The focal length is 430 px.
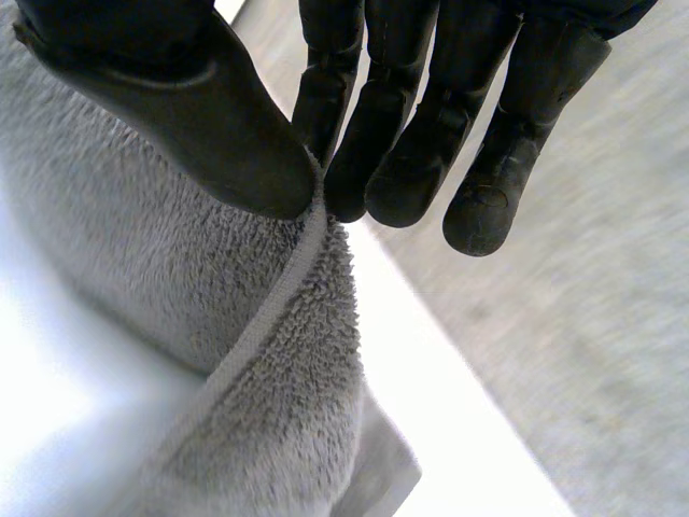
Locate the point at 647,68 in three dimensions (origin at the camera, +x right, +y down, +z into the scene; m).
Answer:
(0.383, -0.233, 0.524)

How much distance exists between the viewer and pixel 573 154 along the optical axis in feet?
1.882

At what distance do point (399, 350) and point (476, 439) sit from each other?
0.157m

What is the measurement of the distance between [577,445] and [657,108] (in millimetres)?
456

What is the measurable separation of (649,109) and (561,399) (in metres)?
0.399

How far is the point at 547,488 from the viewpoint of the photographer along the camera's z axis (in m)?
0.596

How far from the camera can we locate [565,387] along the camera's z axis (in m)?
0.591

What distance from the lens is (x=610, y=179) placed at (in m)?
0.550

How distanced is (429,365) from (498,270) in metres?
0.176

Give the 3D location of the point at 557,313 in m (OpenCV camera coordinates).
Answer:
(0.304, 0.083, 0.593)

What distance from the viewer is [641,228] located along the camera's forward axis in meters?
0.534

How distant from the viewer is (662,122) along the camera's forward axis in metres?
0.517

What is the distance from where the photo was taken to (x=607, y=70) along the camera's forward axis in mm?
547

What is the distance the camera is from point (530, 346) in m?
0.616

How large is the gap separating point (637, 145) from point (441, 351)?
383 mm

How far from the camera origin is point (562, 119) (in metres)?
0.579

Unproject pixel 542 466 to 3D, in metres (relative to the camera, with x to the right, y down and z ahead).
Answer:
(0.294, 0.309, 0.613)

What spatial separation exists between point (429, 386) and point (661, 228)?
0.357m
